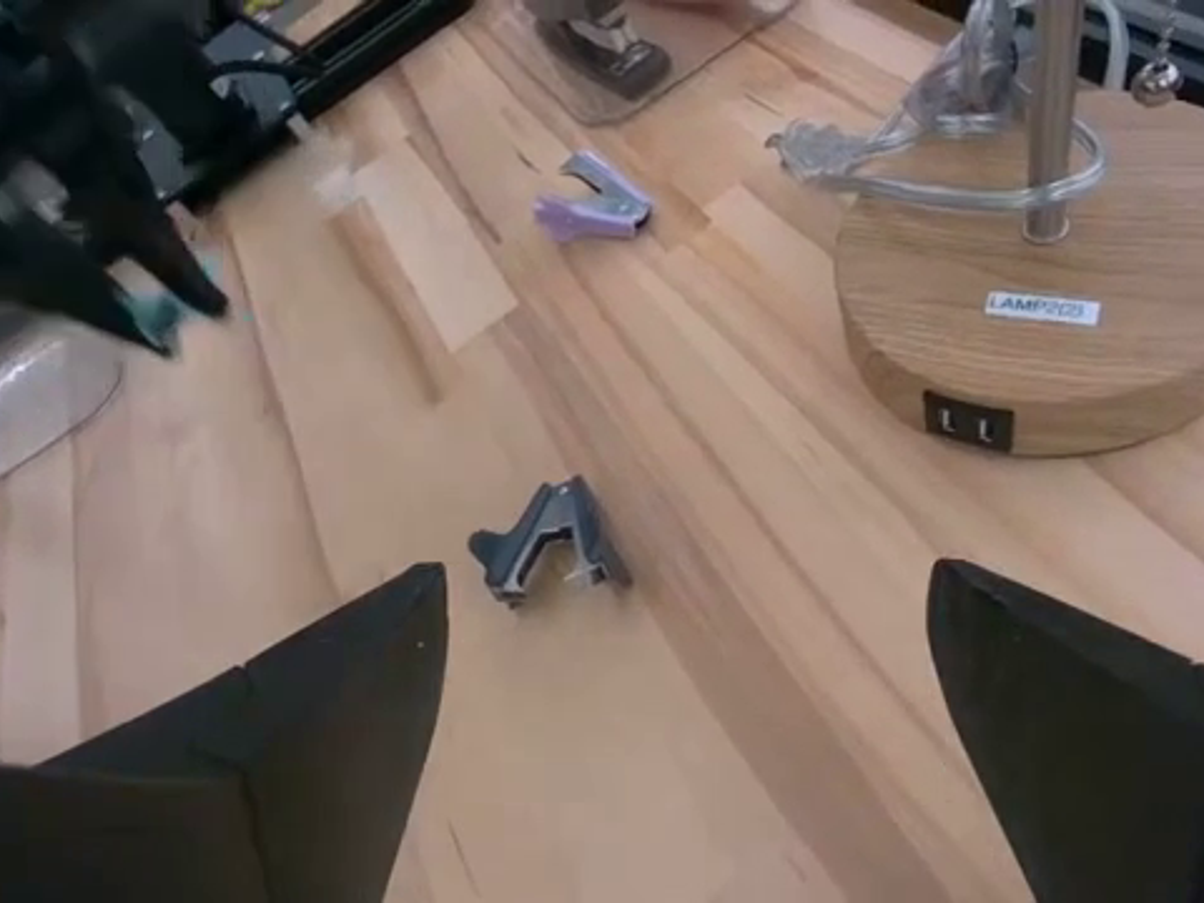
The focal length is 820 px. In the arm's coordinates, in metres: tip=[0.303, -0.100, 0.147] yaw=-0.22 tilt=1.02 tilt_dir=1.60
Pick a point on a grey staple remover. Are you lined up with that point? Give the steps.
Grey staple remover: at (545, 533)
Where the gripper would land if lowered vertically: (865, 822)
Gap right in the picture ≈ -0.097 m
Gap up in the picture ≈ 0.104 m
Picture right, in the arm's axes = (cos(yaw), sin(yaw)) = (cos(-0.22), sin(-0.22)) = (0.976, -0.218)
Picture up, in the arm's axes = (-sin(yaw), cos(yaw)) = (0.218, 0.976)
Move = gap right × picture right + gap up × picture up = -0.097 × (0.976, -0.218) + 0.104 × (0.218, 0.976) = (-0.072, 0.123) m
Goal = tip + move = (0.303, -0.100) + (-0.072, 0.123) = (0.231, 0.023) m
Distance to move = √((-0.072)² + 0.123²) = 0.143 m
Lined up (within 0.02 m)? 0.143 ≥ 0.02, so no
